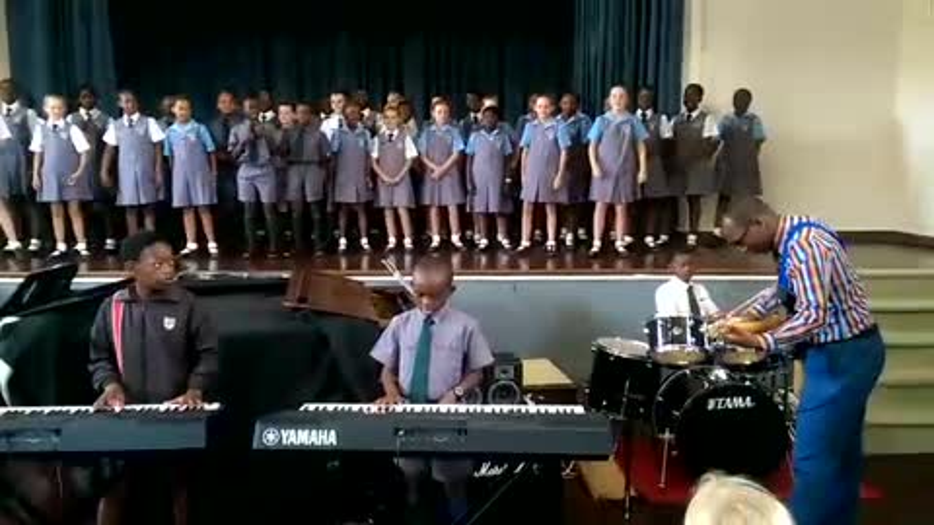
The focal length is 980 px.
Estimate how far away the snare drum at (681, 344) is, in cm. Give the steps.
Opposite edges: (647, 339), (708, 339)
Real size ~ 30.2 cm
Size in pixels = 708 - 647 = 61 px
Distance = focal length * real size / size in pixels = 980 * 30.2 / 61 = 485.2 cm
